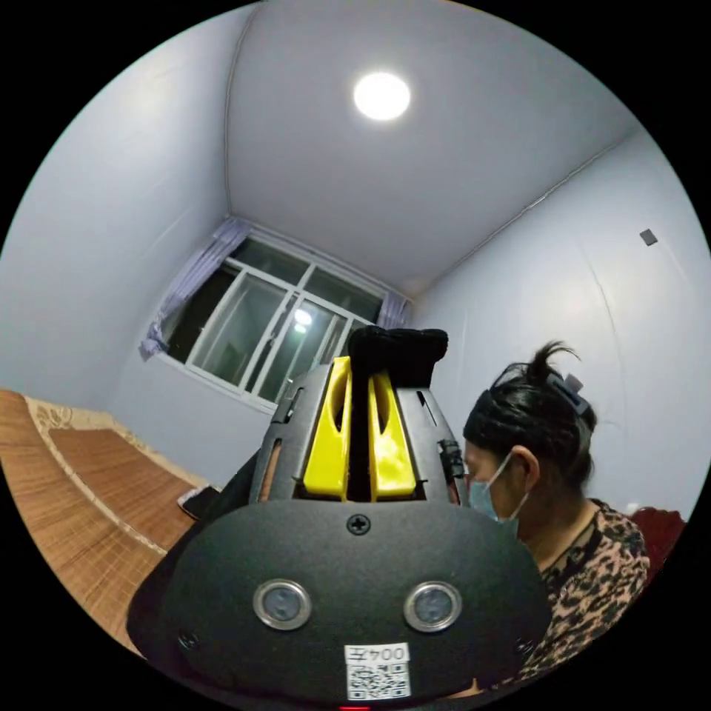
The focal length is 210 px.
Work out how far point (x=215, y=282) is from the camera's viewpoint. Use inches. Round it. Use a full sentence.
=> The range from the camera to point (x=215, y=282) is 108 in.
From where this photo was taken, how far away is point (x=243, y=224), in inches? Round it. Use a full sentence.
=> The depth of point (x=243, y=224) is 114 in.
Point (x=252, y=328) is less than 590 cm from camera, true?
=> yes
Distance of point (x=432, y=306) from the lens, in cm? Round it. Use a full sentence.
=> Point (x=432, y=306) sits 299 cm from the camera.
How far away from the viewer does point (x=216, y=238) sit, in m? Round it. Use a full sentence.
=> The distance from the camera to point (x=216, y=238) is 2.64 m.
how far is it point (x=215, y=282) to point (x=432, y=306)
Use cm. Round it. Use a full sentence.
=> Point (x=215, y=282) and point (x=432, y=306) are 347 cm apart.
